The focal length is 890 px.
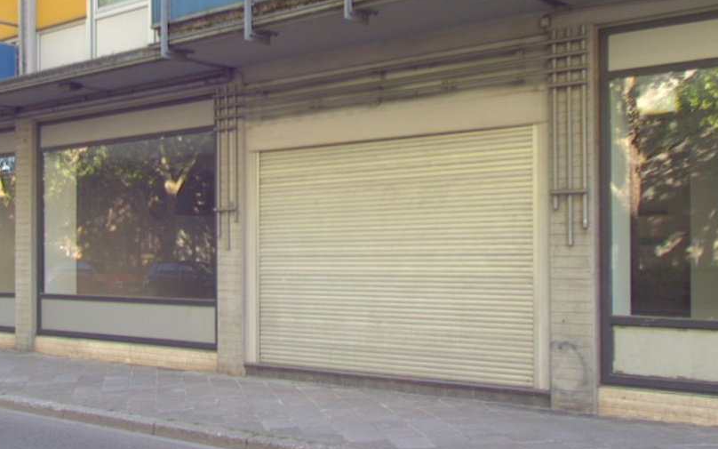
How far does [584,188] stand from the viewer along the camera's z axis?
326 inches

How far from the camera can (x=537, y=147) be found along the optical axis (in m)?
8.65

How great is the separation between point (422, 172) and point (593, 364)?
2434mm

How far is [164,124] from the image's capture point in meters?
11.1

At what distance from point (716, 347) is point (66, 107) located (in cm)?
835

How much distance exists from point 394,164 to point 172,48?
263cm

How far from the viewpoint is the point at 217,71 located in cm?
1053

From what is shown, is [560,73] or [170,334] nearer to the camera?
[560,73]

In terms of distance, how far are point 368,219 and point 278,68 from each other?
200 centimetres

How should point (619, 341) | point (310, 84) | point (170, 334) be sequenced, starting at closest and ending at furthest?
point (619, 341)
point (310, 84)
point (170, 334)

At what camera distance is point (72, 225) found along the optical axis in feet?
42.8

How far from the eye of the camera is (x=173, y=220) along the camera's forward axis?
20751mm

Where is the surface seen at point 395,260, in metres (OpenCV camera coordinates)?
(0.36, 0.37, 9.41)

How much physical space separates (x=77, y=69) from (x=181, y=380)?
153 inches

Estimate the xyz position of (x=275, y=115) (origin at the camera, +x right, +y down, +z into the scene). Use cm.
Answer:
(-99, -123, 1026)

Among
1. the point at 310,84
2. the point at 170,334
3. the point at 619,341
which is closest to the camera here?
the point at 619,341

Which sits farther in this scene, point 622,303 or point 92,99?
point 92,99

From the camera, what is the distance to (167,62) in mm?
9959

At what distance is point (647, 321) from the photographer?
321 inches

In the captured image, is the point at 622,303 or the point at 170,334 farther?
the point at 170,334

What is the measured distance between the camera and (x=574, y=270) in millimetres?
8378

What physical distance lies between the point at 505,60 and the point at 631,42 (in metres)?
1.05

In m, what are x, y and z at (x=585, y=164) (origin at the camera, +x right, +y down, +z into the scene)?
(1.94, -0.51, 8.31)
